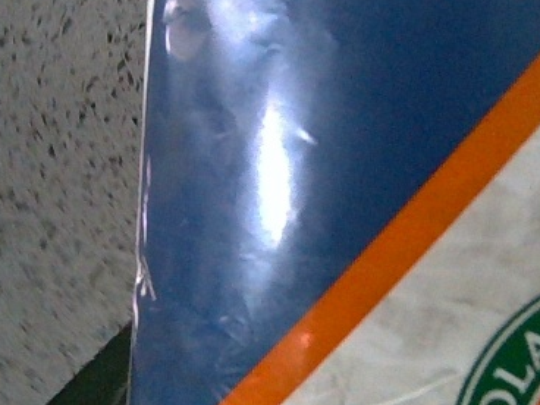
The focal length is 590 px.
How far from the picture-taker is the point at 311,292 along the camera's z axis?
2.32 inches

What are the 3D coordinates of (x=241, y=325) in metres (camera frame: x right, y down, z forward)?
(-0.003, 0.013, 0.061)

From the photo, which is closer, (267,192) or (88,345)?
(267,192)

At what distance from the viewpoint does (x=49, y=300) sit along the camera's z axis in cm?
14.7

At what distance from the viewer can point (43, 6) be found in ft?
0.479

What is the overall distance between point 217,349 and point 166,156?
0.071 feet

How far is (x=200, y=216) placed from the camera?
6.2cm

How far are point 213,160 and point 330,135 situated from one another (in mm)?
13

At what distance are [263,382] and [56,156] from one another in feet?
0.344

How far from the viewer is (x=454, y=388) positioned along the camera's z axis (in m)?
0.059

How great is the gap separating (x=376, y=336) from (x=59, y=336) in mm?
110

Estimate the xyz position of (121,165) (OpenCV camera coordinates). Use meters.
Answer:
(-0.037, -0.009, 0.144)

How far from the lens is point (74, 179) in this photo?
0.146 metres

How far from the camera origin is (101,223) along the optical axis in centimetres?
14.5

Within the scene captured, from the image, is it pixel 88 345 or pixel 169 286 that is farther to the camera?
pixel 88 345

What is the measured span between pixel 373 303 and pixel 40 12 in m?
0.125

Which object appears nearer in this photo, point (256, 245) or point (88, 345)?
point (256, 245)

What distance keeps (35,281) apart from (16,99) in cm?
4.6

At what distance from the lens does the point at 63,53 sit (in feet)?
0.477

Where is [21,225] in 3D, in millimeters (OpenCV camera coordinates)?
(-63, 6, 147)

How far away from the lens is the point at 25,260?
147mm
